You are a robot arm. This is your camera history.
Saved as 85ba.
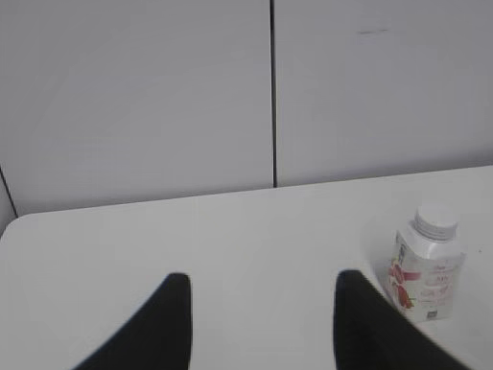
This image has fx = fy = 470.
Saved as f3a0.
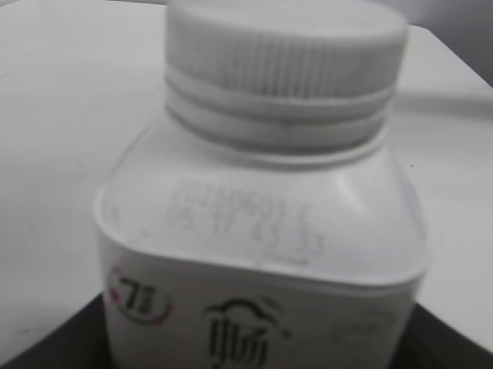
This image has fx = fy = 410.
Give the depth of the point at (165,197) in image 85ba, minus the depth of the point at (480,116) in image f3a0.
32.8 cm.
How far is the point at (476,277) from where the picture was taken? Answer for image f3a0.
16.9 cm.
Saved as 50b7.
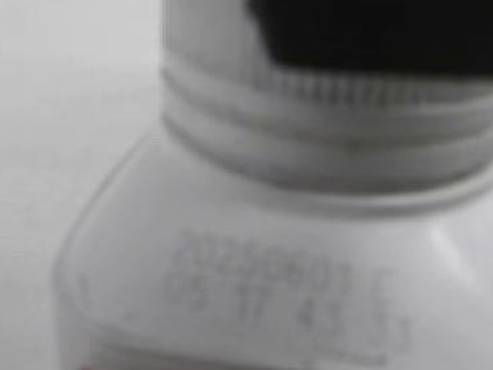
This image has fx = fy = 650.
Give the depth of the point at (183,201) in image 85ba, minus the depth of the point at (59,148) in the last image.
36.2 cm.
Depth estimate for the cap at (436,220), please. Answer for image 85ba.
39.8 cm.
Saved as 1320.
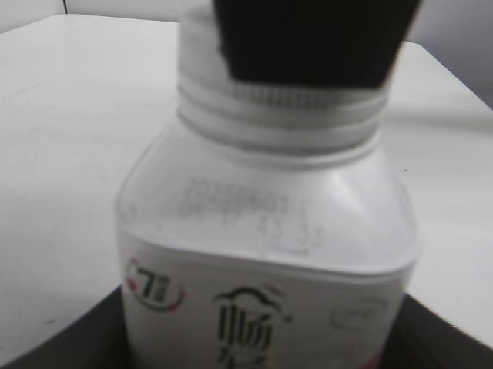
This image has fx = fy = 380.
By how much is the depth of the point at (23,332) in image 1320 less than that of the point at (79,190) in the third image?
10.3 cm.
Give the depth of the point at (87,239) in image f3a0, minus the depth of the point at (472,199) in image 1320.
-4.3 cm.
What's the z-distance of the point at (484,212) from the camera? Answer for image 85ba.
56.2 cm.
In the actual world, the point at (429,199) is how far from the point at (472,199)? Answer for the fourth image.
2.8 cm.
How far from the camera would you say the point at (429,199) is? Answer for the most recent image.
20.9 cm.
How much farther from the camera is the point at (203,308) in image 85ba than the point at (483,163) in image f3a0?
21.2 cm.
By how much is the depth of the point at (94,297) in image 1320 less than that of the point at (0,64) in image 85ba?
38.1 cm.
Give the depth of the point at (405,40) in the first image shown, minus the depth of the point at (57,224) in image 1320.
38.9 cm.
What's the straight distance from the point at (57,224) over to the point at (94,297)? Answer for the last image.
4.9 cm.
